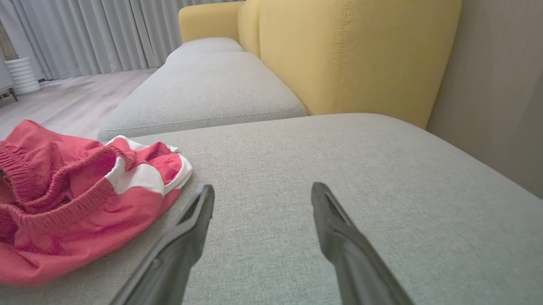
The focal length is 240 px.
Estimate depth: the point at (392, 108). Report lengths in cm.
62.5 cm
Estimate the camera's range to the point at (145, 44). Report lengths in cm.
319.6 cm
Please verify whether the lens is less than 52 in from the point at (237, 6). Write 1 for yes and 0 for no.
0
